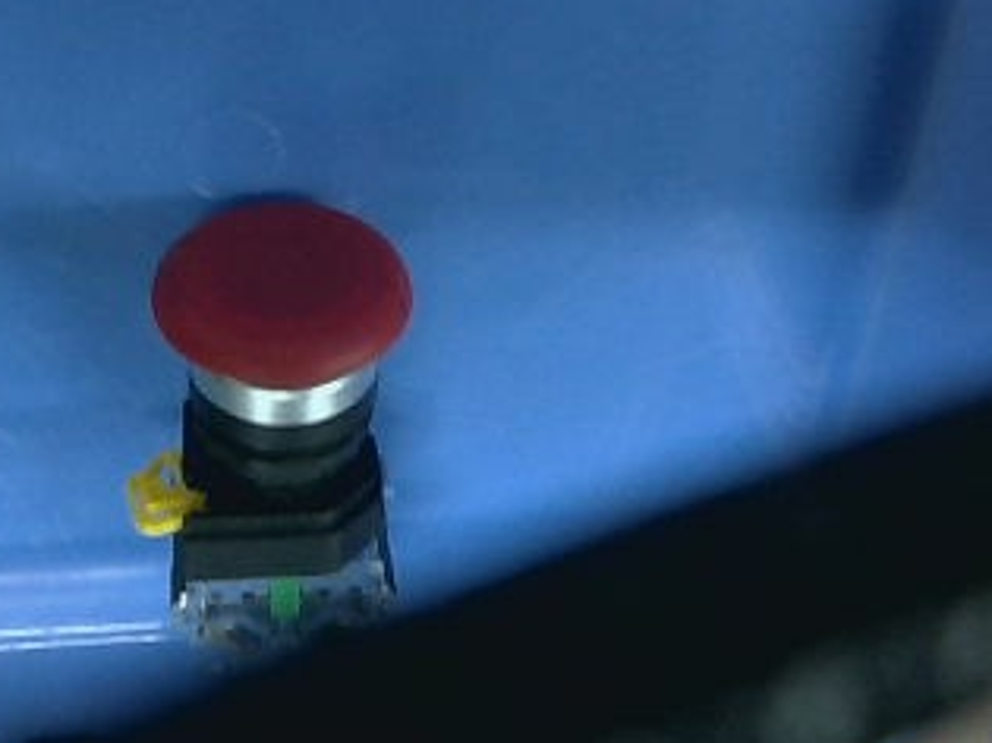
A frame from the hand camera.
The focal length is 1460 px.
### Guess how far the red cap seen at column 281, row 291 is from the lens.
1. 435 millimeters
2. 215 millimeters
2

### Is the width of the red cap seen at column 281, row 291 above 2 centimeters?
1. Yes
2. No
1

